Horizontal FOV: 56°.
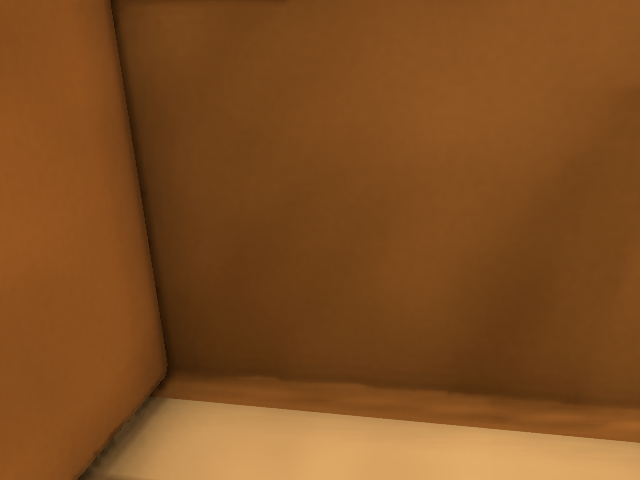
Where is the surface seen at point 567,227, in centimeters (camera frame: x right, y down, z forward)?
(12.9, -0.7, 31.5)

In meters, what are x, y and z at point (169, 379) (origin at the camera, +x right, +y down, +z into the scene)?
(-0.101, 0.094, 0.406)

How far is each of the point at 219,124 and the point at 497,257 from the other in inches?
6.72

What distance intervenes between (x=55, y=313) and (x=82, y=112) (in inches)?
4.03

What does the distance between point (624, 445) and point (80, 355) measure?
294 mm

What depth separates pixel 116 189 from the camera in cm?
34.2

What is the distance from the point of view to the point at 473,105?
0.306 m

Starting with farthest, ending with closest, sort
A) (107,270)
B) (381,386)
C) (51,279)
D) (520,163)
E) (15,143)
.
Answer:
(381,386) > (107,270) > (520,163) > (51,279) > (15,143)

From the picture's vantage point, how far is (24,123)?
0.884ft

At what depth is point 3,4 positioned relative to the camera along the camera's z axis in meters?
0.256

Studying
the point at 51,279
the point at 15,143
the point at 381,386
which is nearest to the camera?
the point at 15,143

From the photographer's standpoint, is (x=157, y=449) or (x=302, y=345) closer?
(x=157, y=449)

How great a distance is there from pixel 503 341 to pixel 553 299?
37mm

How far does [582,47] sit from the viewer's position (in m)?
0.286

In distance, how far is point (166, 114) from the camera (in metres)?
0.346

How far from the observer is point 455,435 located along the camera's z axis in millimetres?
345

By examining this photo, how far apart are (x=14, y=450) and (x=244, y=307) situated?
149mm

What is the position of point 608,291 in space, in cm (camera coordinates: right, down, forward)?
(15.3, 2.7, 32.2)

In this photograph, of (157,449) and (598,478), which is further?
(157,449)

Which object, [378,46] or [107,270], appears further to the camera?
[107,270]

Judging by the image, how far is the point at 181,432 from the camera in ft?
1.185

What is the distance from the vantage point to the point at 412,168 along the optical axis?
324mm

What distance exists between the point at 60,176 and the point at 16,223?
0.037 meters
